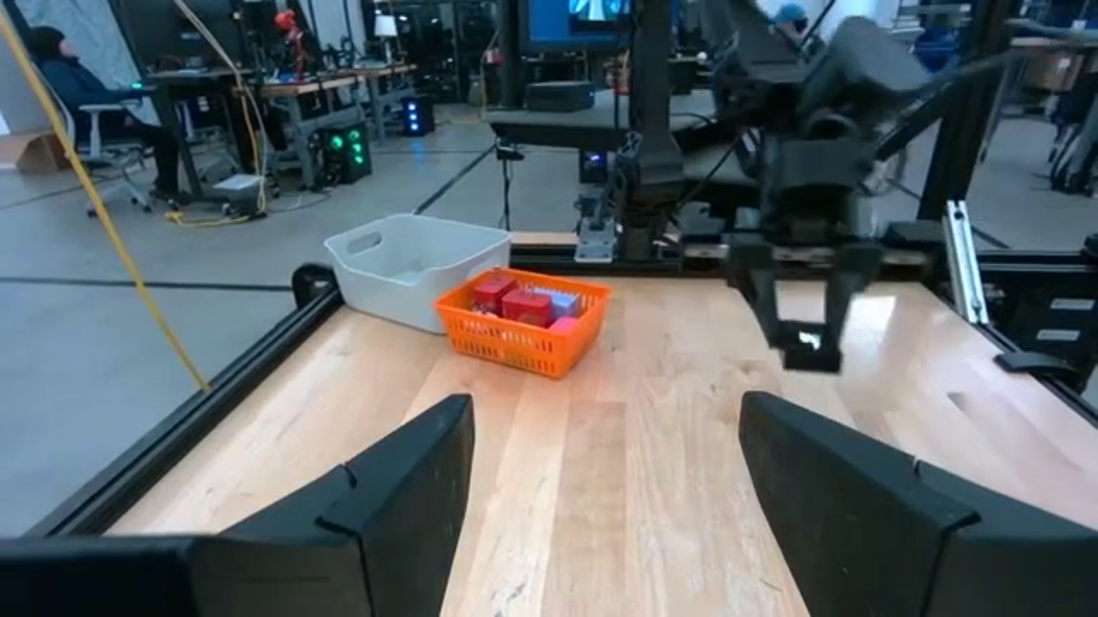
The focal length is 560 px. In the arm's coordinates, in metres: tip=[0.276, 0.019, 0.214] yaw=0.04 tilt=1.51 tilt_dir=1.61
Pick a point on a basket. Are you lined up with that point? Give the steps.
Basket: at (512, 343)
Where the gripper would land if lowered straight down: below the picture
Offset right in the picture ≈ -0.055 m
Offset up in the picture ≈ 0.377 m
Picture right, in the arm's axes = (cos(yaw), sin(yaw)) = (cos(0.04), sin(0.04)) = (0.999, 0.040)
Picture up, in the arm's axes = (-sin(yaw), cos(yaw)) = (-0.040, 0.999)
Move = offset right × picture right + offset up × picture up = -0.055 × (0.999, 0.040) + 0.377 × (-0.040, 0.999) = (-0.070, 0.374) m
Goal = tip + move = (0.276, 0.019) + (-0.070, 0.374) = (0.206, 0.393) m
Distance to move = √((-0.070)² + 0.374²) = 0.380 m
Lined up (within 0.02 m)? 0.380 ≥ 0.02, so no
